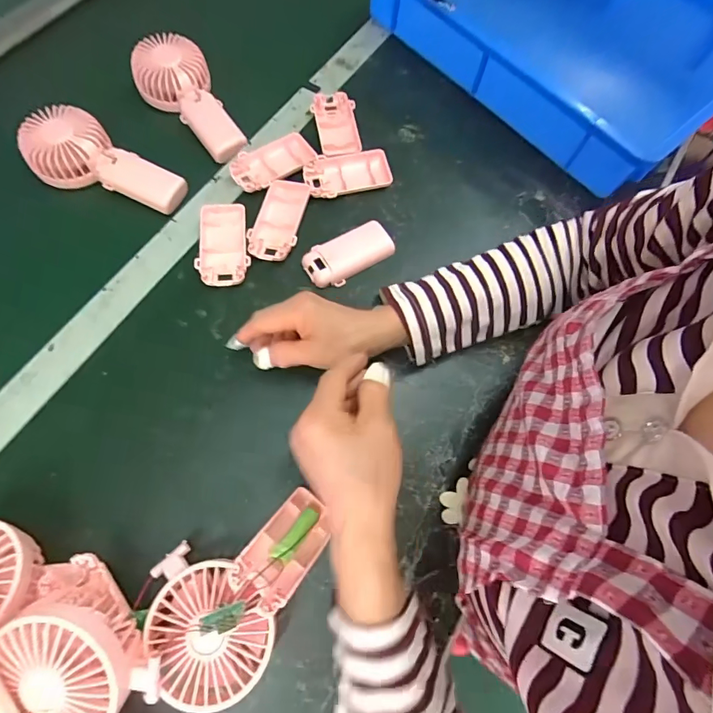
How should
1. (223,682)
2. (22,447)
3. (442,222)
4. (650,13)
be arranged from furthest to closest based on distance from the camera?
(650,13)
(442,222)
(22,447)
(223,682)

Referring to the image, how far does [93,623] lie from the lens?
0.269 metres

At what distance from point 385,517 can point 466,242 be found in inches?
13.59

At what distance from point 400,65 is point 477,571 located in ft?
1.989

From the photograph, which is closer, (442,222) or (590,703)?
(590,703)

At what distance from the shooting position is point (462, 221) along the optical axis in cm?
49.1

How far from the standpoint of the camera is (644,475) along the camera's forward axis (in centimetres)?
20.2

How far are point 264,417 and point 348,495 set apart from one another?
0.162m

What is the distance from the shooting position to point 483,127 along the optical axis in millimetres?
540

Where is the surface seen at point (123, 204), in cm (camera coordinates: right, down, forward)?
(-26.8, -17.5, 47.7)

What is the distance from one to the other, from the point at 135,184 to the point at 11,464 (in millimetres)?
308

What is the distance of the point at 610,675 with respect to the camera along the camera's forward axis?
17.3 cm

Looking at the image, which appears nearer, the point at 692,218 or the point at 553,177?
the point at 692,218

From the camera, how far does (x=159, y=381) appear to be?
39.0 cm

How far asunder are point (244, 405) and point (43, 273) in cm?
31.2

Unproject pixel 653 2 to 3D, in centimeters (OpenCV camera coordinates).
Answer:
(47.6, -57.1, 68.8)

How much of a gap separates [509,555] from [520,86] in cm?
50.7

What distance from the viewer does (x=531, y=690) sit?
19.3 cm

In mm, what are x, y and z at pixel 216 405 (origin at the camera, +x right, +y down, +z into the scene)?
(-129, 44, 391)

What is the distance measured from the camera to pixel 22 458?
1.188 feet

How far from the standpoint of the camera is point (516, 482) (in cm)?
26.9

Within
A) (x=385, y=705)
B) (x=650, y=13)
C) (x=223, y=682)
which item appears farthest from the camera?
(x=650, y=13)

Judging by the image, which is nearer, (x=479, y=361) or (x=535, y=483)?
(x=535, y=483)
